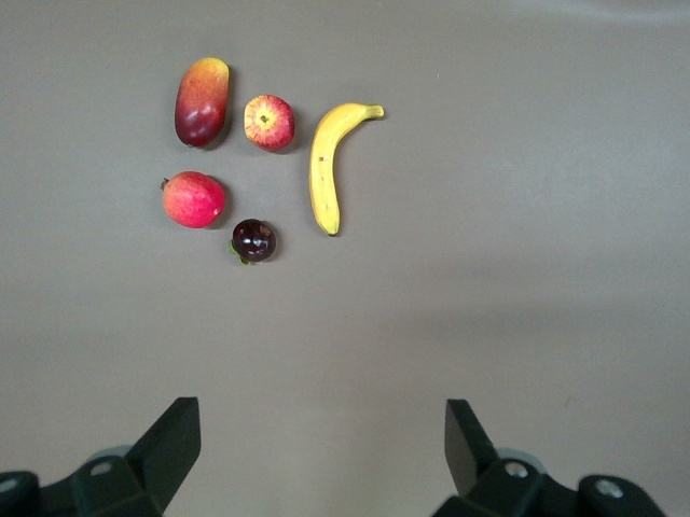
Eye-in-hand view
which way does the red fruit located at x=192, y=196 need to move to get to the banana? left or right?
right
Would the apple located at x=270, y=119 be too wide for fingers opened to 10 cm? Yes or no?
no
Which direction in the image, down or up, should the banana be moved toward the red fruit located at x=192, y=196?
down
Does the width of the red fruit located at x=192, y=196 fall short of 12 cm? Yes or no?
yes
